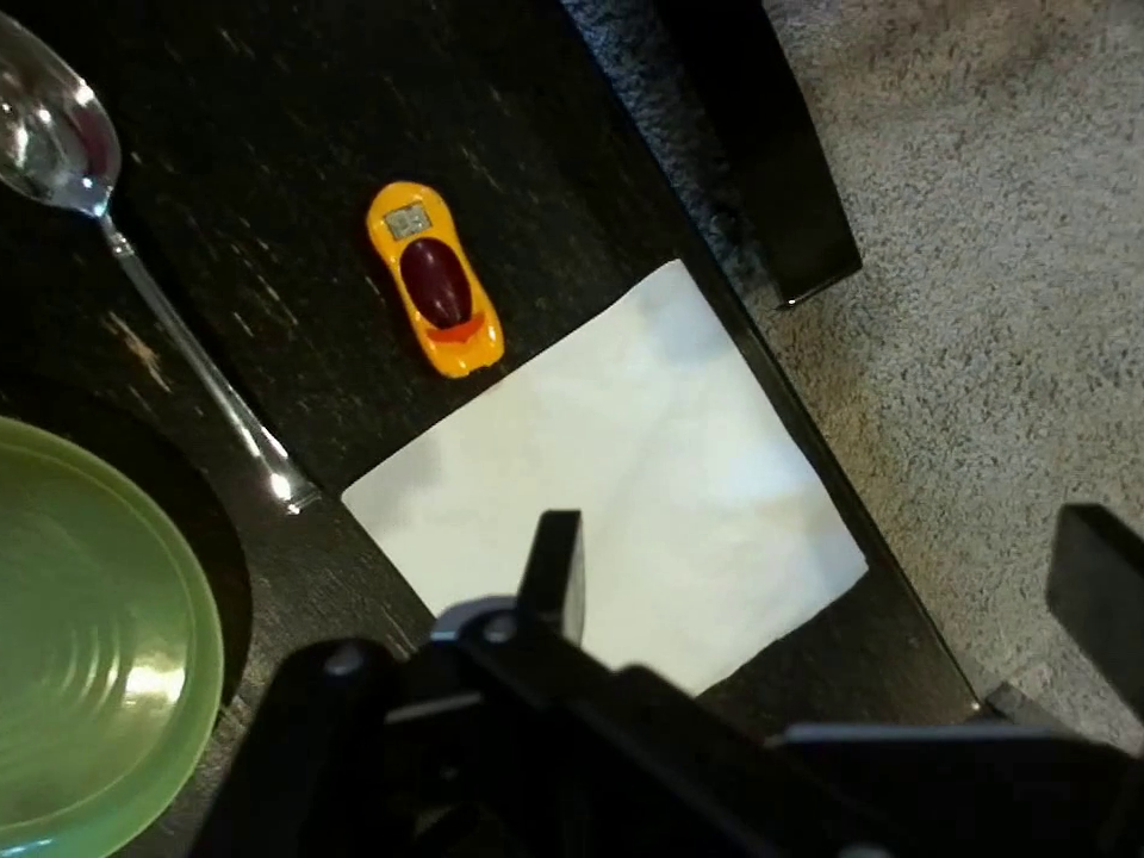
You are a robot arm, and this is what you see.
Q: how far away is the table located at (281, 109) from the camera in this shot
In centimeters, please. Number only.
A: 31.6
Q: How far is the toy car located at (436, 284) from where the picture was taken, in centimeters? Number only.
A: 31.8
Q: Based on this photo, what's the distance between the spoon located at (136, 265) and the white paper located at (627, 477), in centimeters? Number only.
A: 19.7
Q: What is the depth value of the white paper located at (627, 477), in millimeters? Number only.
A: 366
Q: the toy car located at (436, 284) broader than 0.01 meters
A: yes
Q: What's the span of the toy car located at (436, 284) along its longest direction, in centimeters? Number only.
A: 7.4
